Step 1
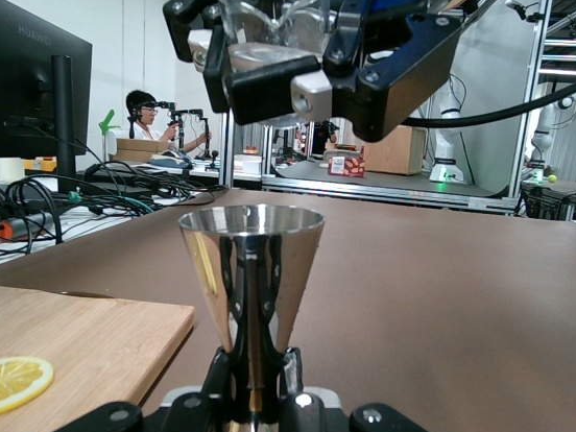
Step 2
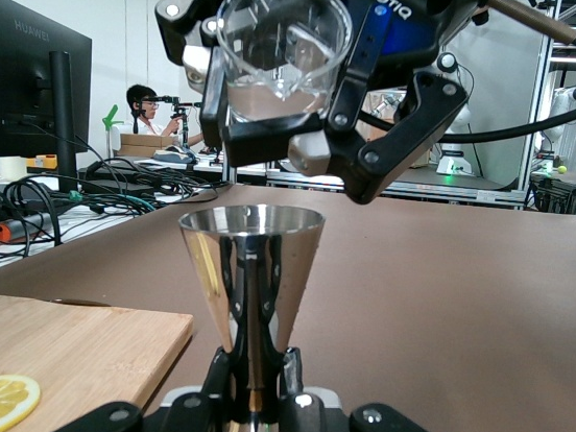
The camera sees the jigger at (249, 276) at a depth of 4 inches.
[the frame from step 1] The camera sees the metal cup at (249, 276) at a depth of 4 inches.
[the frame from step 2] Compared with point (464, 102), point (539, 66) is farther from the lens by 63 inches.
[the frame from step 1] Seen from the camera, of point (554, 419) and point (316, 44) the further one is point (554, 419).
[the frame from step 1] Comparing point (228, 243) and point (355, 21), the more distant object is point (355, 21).
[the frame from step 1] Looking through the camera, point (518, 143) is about 74 inches away.
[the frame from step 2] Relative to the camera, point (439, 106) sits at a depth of 7 inches.
